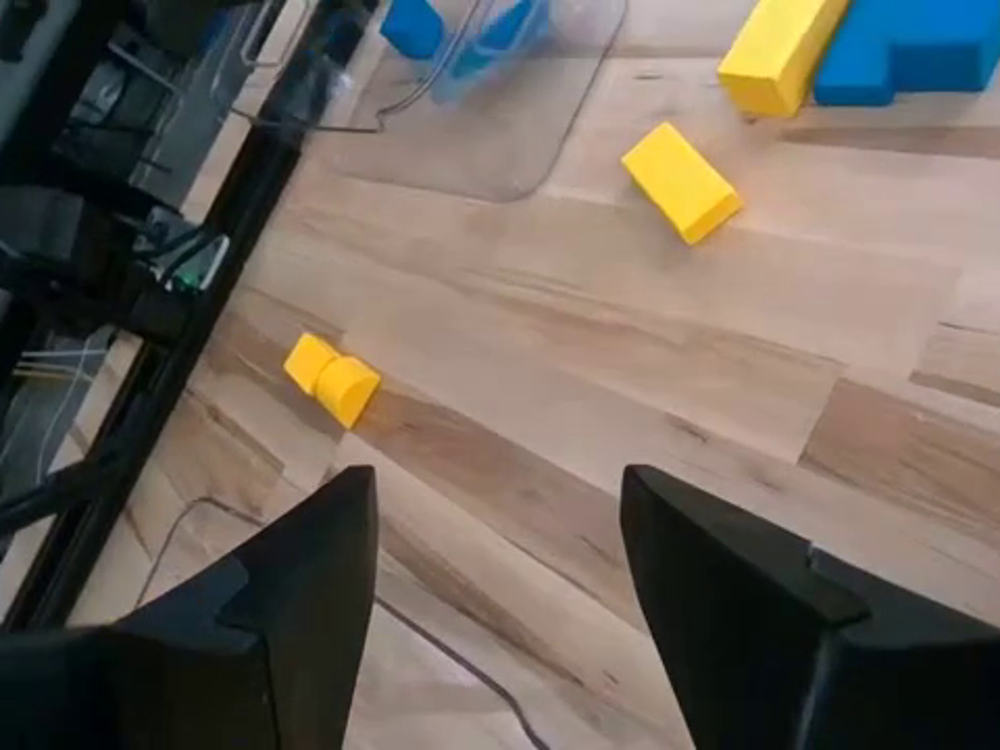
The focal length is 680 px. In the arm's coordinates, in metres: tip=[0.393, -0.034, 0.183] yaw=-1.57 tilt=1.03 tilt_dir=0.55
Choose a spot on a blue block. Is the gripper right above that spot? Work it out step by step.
Blue block: at (915, 44)
Spot straight below the gripper: (828, 610)
Error right in the picture ≈ 0.083 m
Error up in the picture ≈ 0.195 m
Picture right, in the arm's axes = (cos(yaw), sin(yaw)) = (cos(-1.57), sin(-1.57)) = (0.001, -1.000)
Picture up, in the arm's axes = (-sin(yaw), cos(yaw)) = (1.000, 0.001)
Move = error right × picture right + error up × picture up = 0.083 × (0.001, -1.000) + 0.195 × (1.000, 0.001) = (0.195, -0.083) m
New position = tip + move = (0.393, -0.034) + (0.195, -0.083) = (0.588, -0.117) m
Length of the move = √(0.195² + (-0.083)²) = 0.212 m
Lined up (within 0.02 m)? 0.212 ≥ 0.02, so no
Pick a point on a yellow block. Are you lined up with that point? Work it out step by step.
Yellow block: at (684, 184)
Spot straight below the gripper: (828, 610)
Error right in the picture ≈ -0.014 m
Error up in the picture ≈ 0.189 m
Picture right, in the arm's axes = (cos(yaw), sin(yaw)) = (cos(-1.57), sin(-1.57)) = (0.001, -1.000)
Picture up, in the arm's axes = (-sin(yaw), cos(yaw)) = (1.000, 0.001)
Move = error right × picture right + error up × picture up = -0.014 × (0.001, -1.000) + 0.189 × (1.000, 0.001) = (0.189, 0.014) m
New position = tip + move = (0.393, -0.034) + (0.189, 0.014) = (0.582, -0.020) m
Length of the move = √(0.189² + 0.014²) = 0.190 m
Lined up (within 0.02 m)? 0.190 ≥ 0.02, so no
